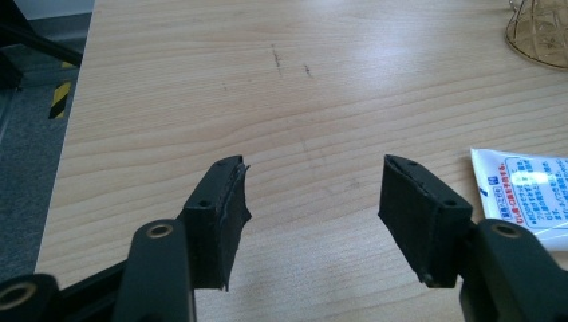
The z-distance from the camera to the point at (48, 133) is 105.0 cm.
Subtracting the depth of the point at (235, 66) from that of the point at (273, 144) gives -4.2 cm.
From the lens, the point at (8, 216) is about 87.7 cm away.
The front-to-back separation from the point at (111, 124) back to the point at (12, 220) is 67.5 cm.
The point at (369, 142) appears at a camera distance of 18.5 cm.
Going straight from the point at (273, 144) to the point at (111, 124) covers 11.1 cm.
